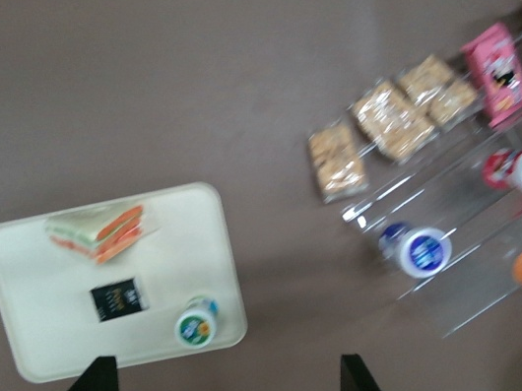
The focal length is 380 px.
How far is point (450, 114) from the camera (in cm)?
52.2
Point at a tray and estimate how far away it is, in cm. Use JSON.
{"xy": [36, 316], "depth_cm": 60.9}
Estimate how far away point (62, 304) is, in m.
0.606
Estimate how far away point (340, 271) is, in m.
0.607
